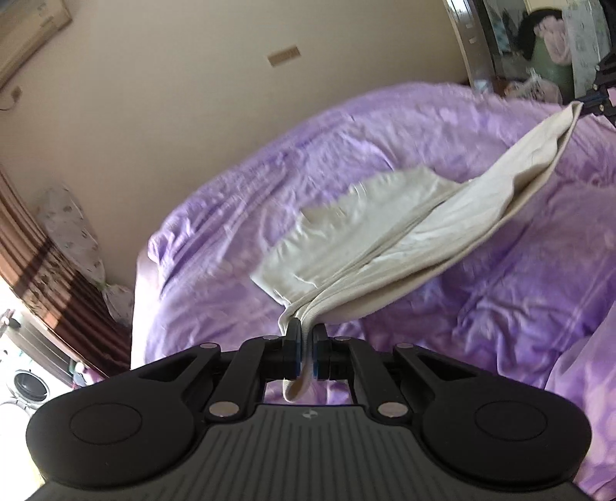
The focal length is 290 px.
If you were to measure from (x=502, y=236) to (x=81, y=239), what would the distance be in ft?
7.021

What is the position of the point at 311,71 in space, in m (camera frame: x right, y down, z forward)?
(0.022, -1.401, 1.831)

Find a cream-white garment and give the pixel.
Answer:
[385,239]

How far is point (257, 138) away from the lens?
190.3cm

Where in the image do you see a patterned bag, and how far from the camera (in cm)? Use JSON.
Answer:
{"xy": [73, 231], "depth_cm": 142.1}

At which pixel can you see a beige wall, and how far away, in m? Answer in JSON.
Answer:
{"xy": [173, 96], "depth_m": 1.545}

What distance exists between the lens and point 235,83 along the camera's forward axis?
5.516 ft

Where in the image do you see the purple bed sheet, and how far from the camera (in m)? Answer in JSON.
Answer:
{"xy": [230, 215], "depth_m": 0.877}

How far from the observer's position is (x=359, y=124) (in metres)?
1.081

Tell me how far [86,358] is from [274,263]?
1.372 m

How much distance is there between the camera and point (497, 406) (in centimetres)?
5.3

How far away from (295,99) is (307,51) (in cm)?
41.4

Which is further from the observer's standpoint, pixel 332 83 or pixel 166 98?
pixel 332 83

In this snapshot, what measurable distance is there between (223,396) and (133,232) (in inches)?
83.15

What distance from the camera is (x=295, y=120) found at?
1.954 meters

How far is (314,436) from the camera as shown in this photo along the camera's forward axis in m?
0.053

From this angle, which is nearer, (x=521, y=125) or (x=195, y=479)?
(x=195, y=479)

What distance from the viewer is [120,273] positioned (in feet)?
5.947

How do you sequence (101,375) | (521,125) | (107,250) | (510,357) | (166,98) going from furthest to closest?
(107,250)
(166,98)
(101,375)
(521,125)
(510,357)

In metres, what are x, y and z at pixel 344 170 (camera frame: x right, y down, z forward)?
(0.109, -0.259, 0.825)

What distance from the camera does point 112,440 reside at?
0.135 ft
